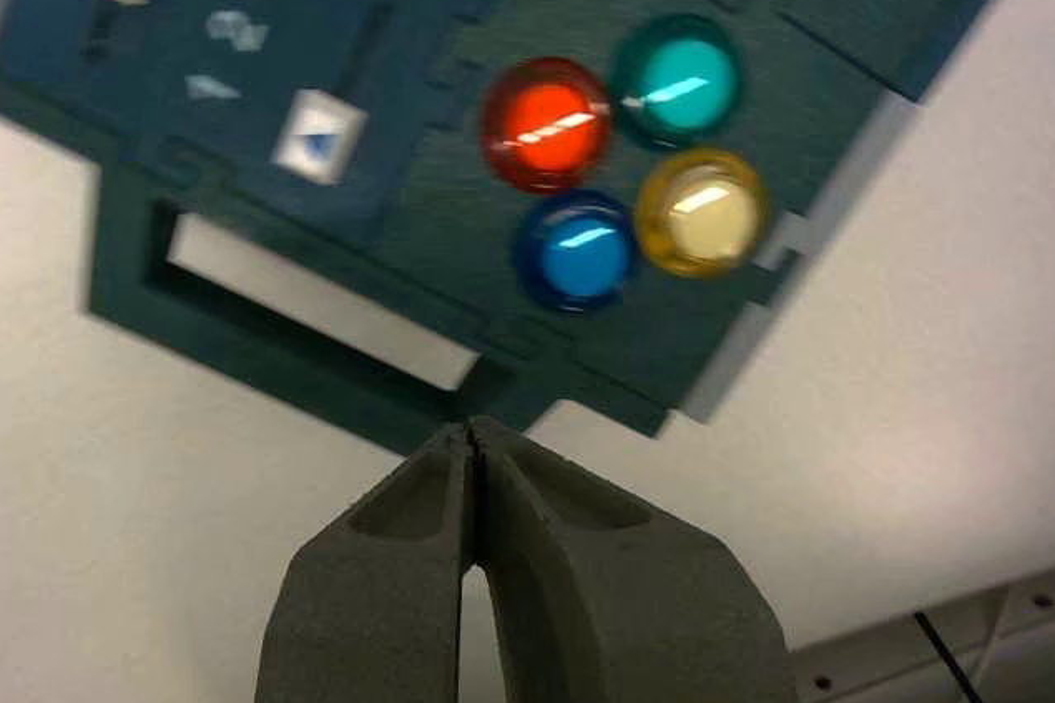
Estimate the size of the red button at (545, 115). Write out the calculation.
Physical span ≈ 3.2 cm
Opposite edges: (545, 58), (545, 191)
Span in the image = 191 - 58 = 133 px
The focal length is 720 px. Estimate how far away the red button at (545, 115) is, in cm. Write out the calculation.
Depth = focal length × physical span / span in the image = 720 × 3.2 / 133 = 17.3 cm
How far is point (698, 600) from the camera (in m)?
0.07
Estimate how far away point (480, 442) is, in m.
0.12
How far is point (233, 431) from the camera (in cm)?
29.5
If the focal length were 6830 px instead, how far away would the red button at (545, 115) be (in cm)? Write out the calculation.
Depth = focal length × physical span / span in the image = 6830 × 3.2 / 133 = 164.3 cm
